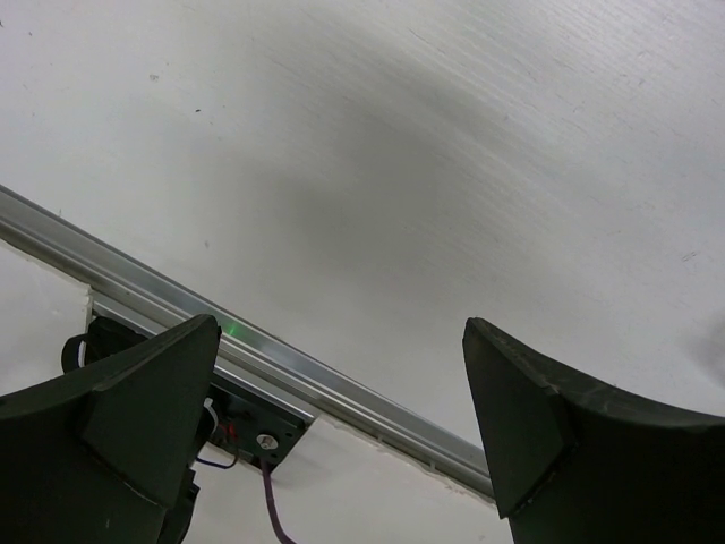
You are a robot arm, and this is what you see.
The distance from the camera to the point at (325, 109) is 23 centimeters.
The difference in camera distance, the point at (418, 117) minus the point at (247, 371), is -14 centimeters.
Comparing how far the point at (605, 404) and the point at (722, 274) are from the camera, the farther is the point at (722, 274).
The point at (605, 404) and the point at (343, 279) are 22 centimeters apart.
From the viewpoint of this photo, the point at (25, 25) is 24 centimeters away.
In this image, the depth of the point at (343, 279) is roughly 29 centimeters.
